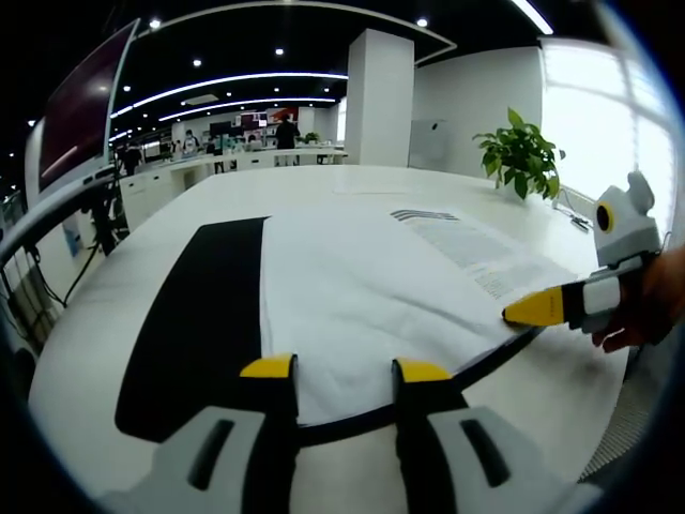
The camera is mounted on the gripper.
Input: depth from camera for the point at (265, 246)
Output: 24.7 centimeters from the camera.
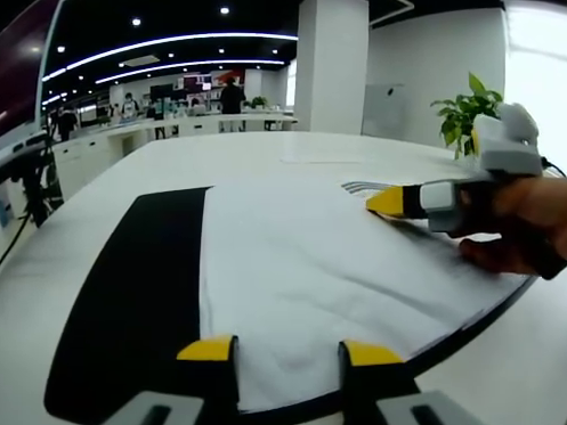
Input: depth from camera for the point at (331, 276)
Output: 16.5 centimeters from the camera.
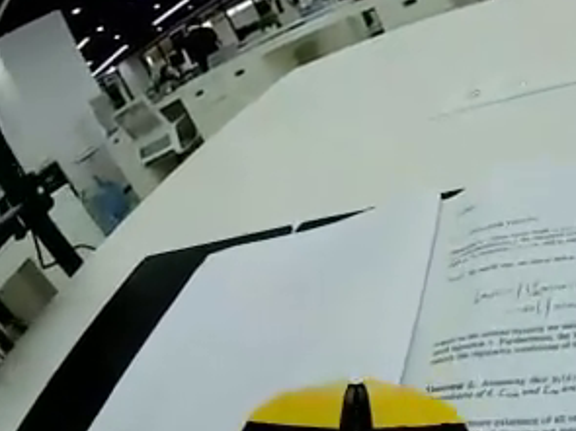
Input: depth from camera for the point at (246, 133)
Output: 61.5 centimeters from the camera.
